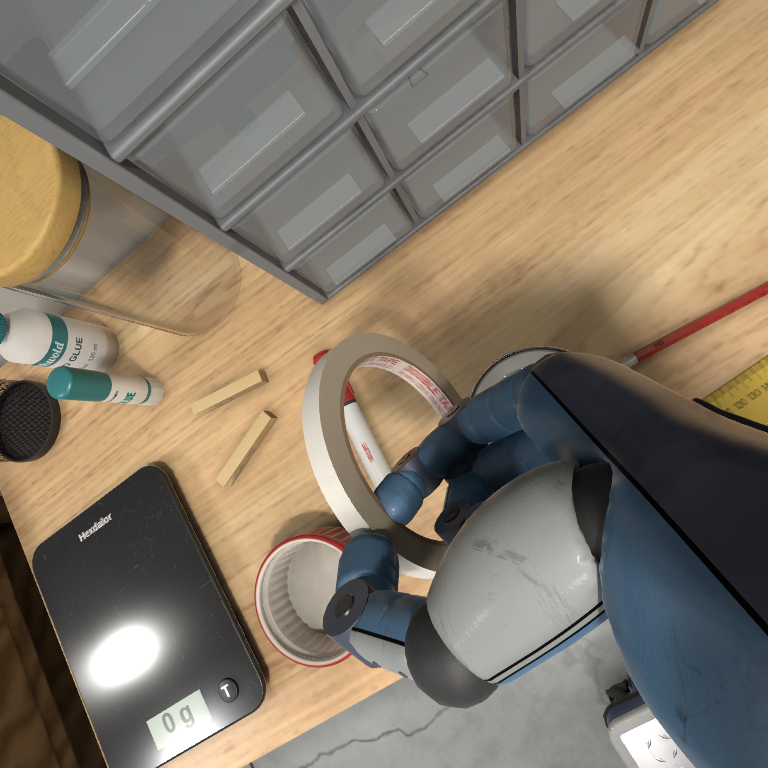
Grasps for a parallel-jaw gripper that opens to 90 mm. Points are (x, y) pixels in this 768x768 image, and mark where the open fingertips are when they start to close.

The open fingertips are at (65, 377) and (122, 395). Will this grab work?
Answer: Yes

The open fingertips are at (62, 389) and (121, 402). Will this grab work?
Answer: Yes

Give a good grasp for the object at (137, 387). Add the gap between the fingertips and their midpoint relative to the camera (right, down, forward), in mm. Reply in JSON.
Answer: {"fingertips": [[89, 415], [97, 357]], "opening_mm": 46, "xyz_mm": [-232, 2, 391]}

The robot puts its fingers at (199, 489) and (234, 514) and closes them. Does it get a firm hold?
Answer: No

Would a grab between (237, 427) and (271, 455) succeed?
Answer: Yes

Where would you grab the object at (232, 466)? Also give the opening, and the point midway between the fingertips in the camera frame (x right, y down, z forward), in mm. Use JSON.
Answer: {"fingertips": [[236, 436], [263, 460]], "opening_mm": 34, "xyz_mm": [-114, 55, 417]}

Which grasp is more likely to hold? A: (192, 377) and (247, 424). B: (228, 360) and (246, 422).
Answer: B

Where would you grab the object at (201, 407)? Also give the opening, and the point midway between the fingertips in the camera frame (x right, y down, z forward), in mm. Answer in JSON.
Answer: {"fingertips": [[226, 377], [238, 411]], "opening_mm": 33, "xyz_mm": [-132, 9, 427]}

